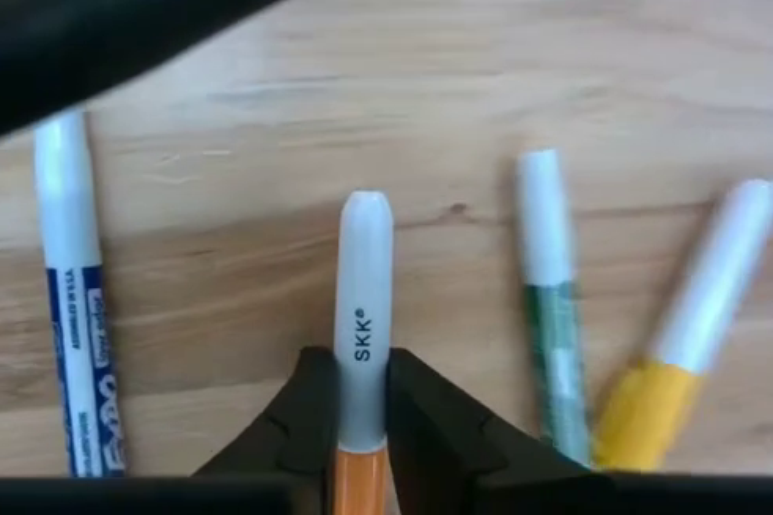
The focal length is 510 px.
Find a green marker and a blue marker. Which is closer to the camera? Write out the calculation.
Green marker: at (550, 273), depth: about 11.4 cm
Blue marker: at (63, 164), depth: about 9.2 cm
Compare the depths: 9.2 < 11.4
Answer: blue marker
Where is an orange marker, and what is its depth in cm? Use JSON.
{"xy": [361, 306], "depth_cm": 9.6}
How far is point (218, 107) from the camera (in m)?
0.102
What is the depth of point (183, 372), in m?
0.110
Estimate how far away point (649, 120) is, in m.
0.121
